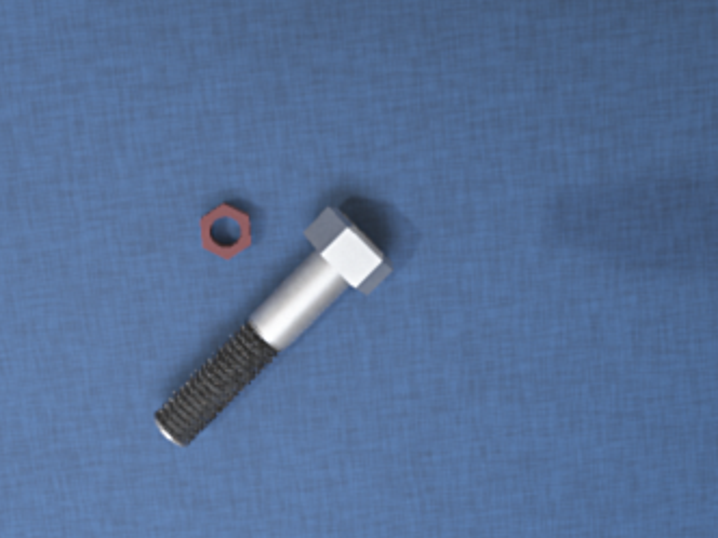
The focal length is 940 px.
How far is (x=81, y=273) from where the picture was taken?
0.377 m

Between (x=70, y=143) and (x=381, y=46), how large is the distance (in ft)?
0.421

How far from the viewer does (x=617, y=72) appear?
38.3 centimetres

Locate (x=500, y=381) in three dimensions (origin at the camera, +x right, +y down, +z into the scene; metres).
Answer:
(0.059, 0.048, 0.401)

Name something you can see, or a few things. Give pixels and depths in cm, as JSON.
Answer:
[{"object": "bolt", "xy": [275, 323], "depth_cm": 36.2}, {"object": "nut", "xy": [215, 243], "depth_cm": 37.1}]

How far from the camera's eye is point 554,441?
40.8cm

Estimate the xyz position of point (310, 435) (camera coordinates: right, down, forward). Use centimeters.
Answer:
(-2.1, 7.1, 39.8)

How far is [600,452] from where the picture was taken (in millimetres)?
411

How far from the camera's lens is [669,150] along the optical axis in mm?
390

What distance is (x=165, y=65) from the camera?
0.366 metres

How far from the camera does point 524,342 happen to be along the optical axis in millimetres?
399

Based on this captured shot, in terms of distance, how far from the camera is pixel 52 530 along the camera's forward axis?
39.5 cm
